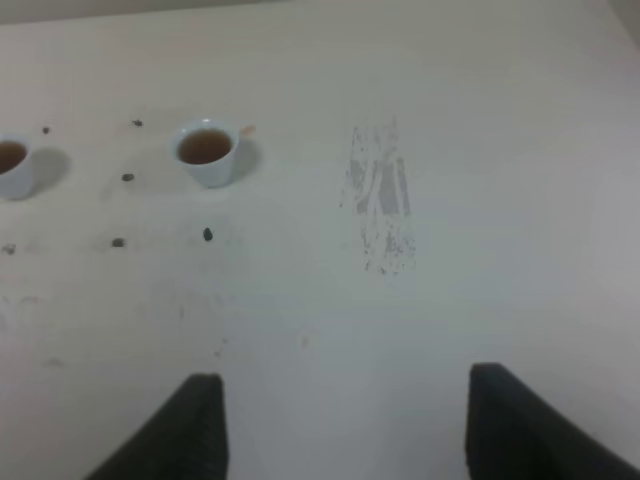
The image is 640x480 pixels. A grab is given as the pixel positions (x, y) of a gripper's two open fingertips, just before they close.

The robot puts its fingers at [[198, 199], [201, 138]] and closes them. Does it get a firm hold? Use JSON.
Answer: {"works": true}

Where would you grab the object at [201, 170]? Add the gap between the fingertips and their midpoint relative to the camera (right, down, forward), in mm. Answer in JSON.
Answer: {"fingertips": [[163, 178], [257, 154]], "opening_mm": 78, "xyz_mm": [-88, -64, 495]}

